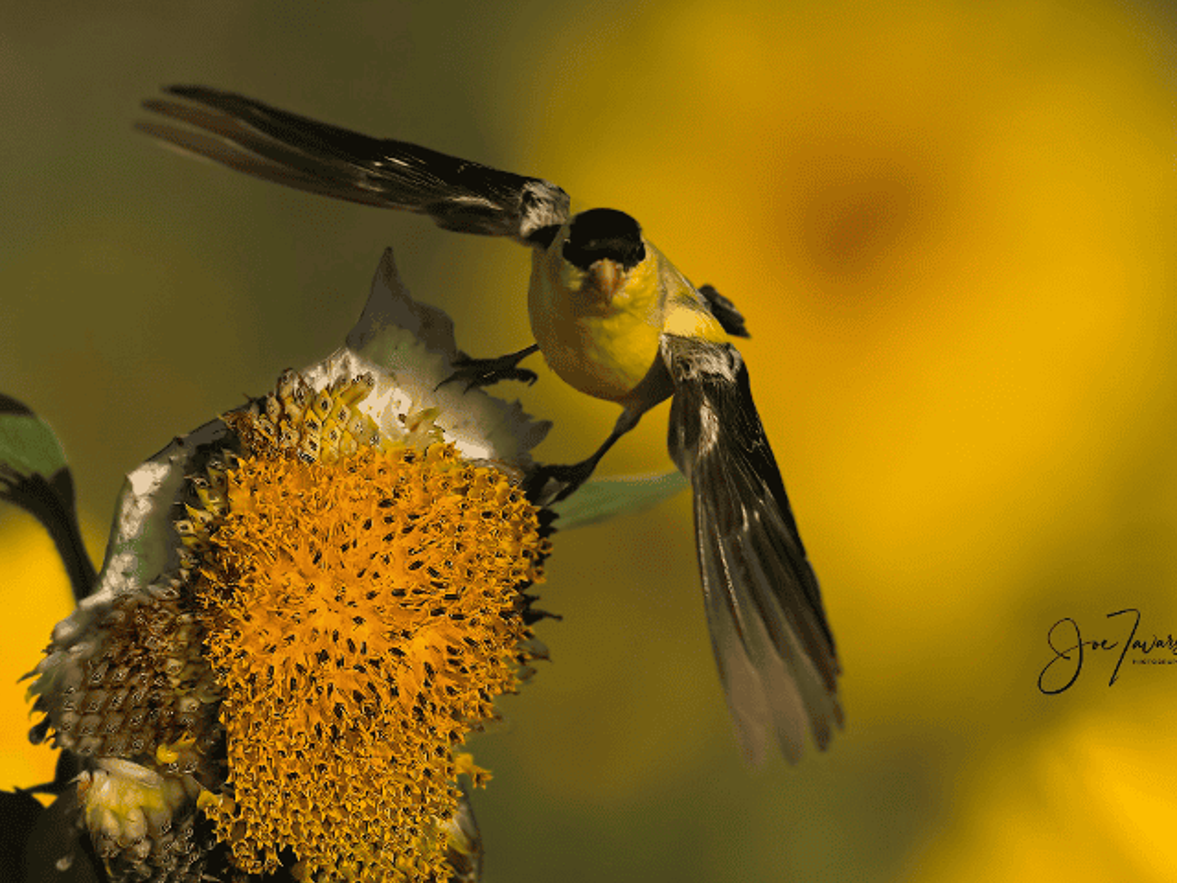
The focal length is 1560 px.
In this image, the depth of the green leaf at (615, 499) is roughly 13.4in.
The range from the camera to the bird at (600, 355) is 11.9in.
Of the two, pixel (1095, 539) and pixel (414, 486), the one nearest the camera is pixel (414, 486).
